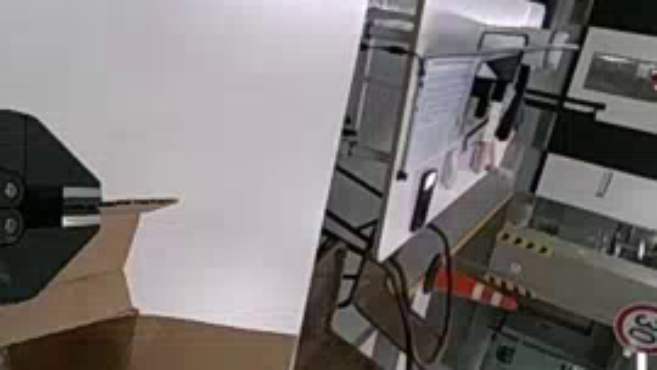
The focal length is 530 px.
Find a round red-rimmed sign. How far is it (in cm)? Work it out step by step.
Position in the image: (646, 324)
Edges: (647, 305), (647, 354)
Span in the image = 354 - 305 = 49 px
Real span: about 41.7 cm
Depth = focal length * real span / span in the image = 530 * 41.7 / 49 = 451.0 cm
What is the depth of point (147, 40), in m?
0.321
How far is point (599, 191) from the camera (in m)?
9.361
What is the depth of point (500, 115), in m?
1.333
